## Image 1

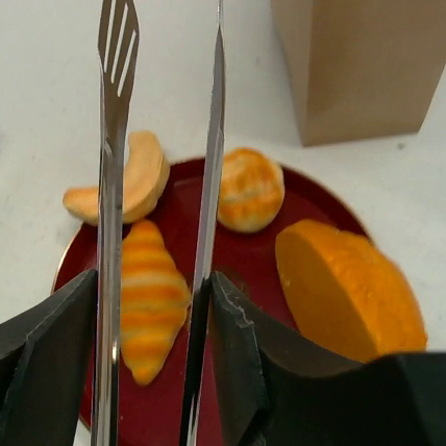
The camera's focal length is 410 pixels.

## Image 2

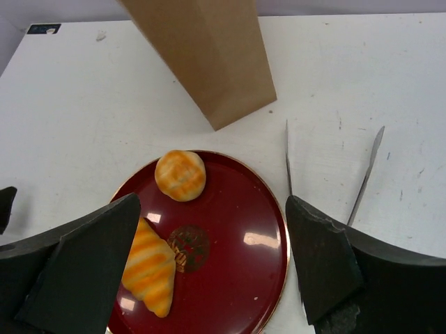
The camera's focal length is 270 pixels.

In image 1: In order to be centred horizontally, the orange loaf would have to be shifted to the left.
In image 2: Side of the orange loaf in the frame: left.
